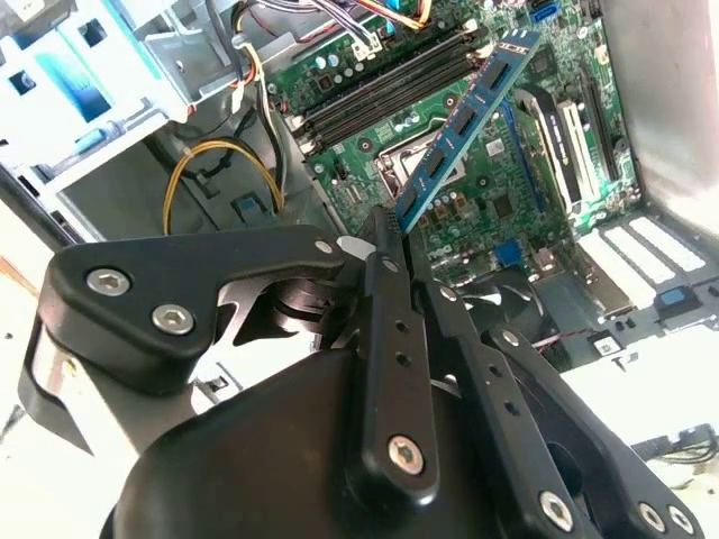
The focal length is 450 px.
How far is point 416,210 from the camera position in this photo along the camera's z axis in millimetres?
159

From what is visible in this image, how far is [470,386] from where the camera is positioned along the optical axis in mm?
90

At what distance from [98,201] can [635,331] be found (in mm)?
345

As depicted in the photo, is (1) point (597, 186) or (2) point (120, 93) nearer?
(2) point (120, 93)

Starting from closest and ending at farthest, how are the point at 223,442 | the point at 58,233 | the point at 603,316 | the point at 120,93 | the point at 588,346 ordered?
the point at 223,442 < the point at 120,93 < the point at 58,233 < the point at 588,346 < the point at 603,316

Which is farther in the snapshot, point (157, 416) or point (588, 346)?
point (588, 346)

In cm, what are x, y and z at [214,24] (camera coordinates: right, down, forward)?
(-8.6, -14.4, 26.2)

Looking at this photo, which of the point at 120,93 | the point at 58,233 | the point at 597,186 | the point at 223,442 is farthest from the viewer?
the point at 597,186

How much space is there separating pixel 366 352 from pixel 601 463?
0.052 m

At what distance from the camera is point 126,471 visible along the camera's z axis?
6.6cm

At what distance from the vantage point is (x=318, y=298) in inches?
4.53

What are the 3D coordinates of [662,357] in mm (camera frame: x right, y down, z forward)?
(192, 58, 278)

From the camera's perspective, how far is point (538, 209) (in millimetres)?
393

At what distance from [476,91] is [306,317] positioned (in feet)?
0.329

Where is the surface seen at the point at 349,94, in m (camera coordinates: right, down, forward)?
(-0.006, -0.126, 0.328)

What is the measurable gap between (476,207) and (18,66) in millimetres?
325

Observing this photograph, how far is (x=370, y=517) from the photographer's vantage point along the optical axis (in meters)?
0.062

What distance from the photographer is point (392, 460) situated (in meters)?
0.064

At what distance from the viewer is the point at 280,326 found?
0.114 metres

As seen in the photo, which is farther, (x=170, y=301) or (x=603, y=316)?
(x=603, y=316)

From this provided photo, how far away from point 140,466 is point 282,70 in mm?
336

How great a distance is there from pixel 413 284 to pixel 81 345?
0.278ft

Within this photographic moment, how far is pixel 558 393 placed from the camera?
0.343 feet
